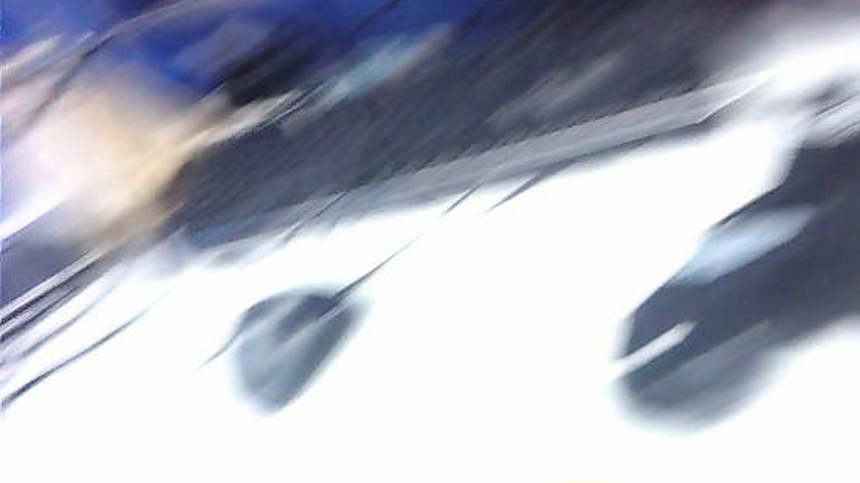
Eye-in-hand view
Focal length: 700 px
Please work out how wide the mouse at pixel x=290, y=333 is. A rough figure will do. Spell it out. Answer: six centimetres
